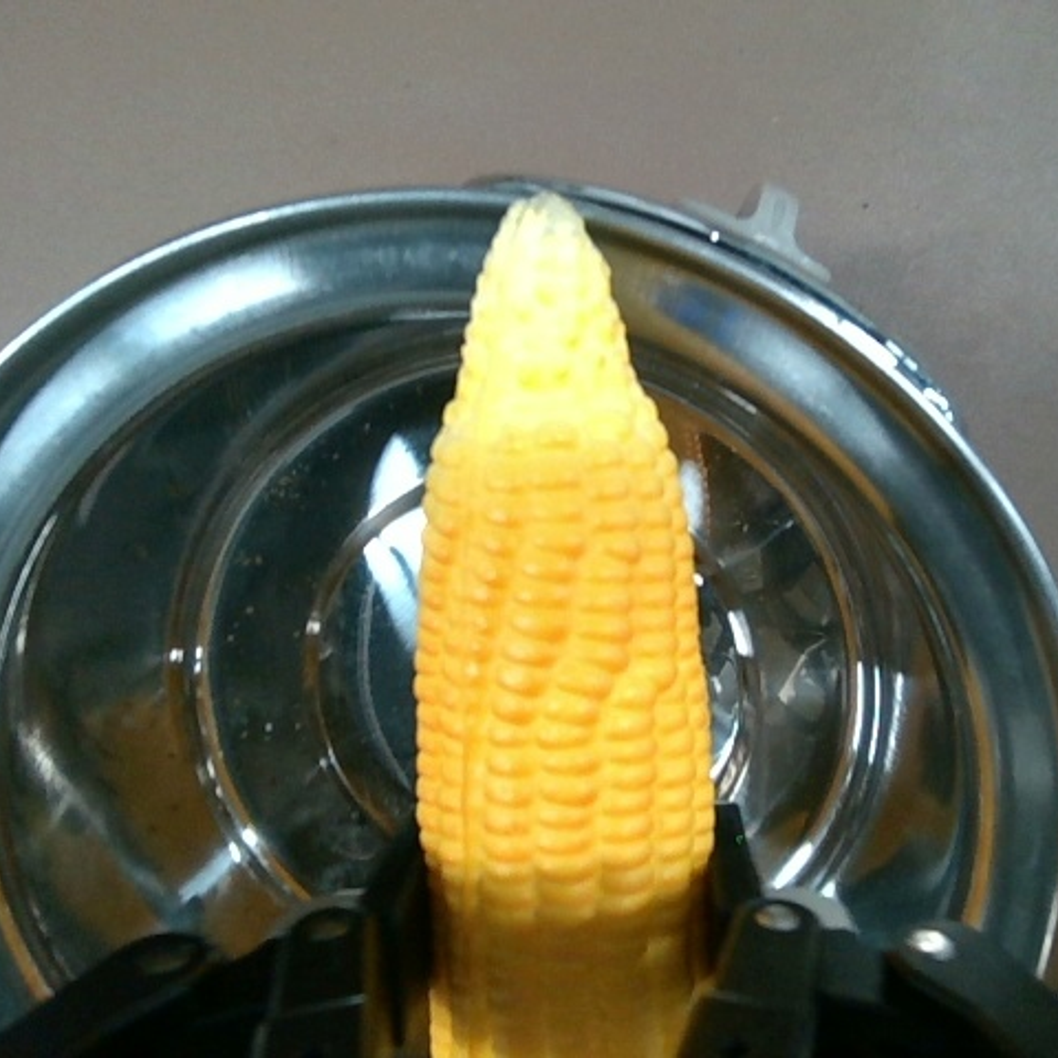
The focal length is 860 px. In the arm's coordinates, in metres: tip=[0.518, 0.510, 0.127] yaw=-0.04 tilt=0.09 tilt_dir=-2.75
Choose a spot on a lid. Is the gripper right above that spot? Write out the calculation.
Lid: pixel (175, 519)
Spot straight below the gripper: (577, 842)
Error right in the image ≈ -0.094 m
Error up in the image ≈ 0.059 m
Image right, in the arm's axes = (cos(yaw), sin(yaw)) = (cos(-0.04), sin(-0.04)) = (0.999, -0.040)
Image up, in the arm's axes = (-sin(yaw), cos(yaw)) = (0.040, 0.999)
Move = error right * image right + error up * image up = -0.094 * (0.999, -0.040) + 0.059 * (0.040, 0.999) = (-0.092, 0.063) m
New position = tip + move = (0.518, 0.510) + (-0.092, 0.063) = (0.426, 0.573) m
Distance to move = sqrt((-0.092)^2 + 0.063^2) = 0.112 m
Lined up (within 0.02 m)? 0.112 >= 0.02, so no
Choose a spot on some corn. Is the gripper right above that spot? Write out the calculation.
Corn: pixel (567, 794)
Spot straight below the gripper: (577, 842)
Error right in the image ≈ 0.004 m
Error up in the image ≈ 0.026 m
Image right, in the arm's axes = (cos(yaw), sin(yaw)) = (cos(-0.04), sin(-0.04)) = (0.999, -0.040)
Image up, in the arm's axes = (-sin(yaw), cos(yaw)) = (0.040, 0.999)
Move = error right * image right + error up * image up = 0.004 * (0.999, -0.040) + 0.026 * (0.040, 0.999) = (0.005, 0.026) m
New position = tip + move = (0.518, 0.510) + (0.005, 0.026) = (0.523, 0.536) m
Distance to move = sqrt(0.005^2 + 0.026^2) = 0.026 m
Lined up (within 0.02 m)? 0.026 >= 0.02, so no
